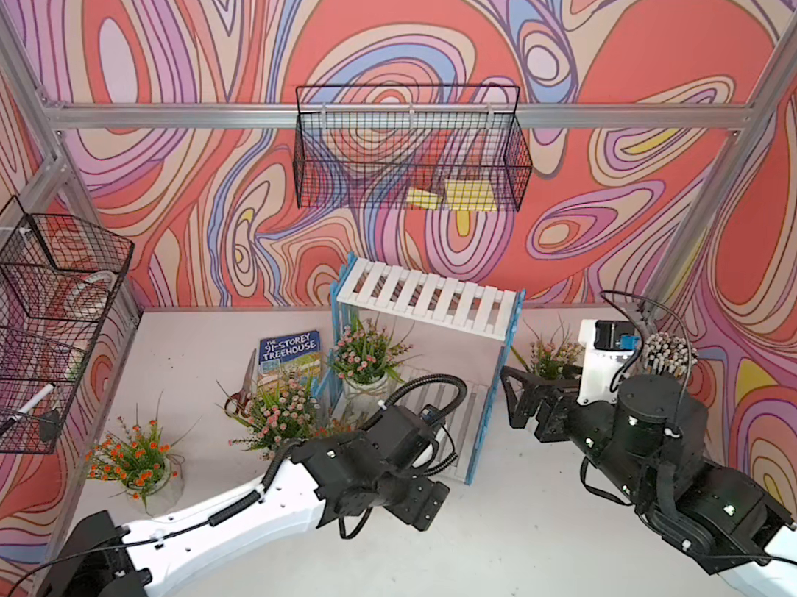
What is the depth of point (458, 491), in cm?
94.8
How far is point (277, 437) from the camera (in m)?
0.847
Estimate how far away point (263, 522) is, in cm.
48.8
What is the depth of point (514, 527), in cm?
90.6
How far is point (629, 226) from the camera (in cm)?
112.2
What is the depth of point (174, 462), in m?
0.931
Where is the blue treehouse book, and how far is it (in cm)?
(281, 359), 111.0 cm
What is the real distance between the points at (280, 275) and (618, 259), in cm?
74.7
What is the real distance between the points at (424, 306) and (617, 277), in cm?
61.3
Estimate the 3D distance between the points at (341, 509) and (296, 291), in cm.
76.3
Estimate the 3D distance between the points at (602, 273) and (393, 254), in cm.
47.8
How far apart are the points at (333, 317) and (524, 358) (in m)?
0.364
